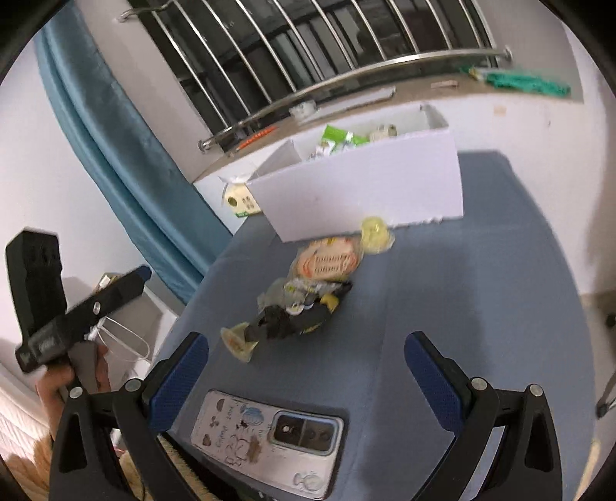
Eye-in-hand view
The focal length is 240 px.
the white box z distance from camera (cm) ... 27
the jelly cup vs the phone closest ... phone
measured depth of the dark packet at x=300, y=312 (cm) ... 20
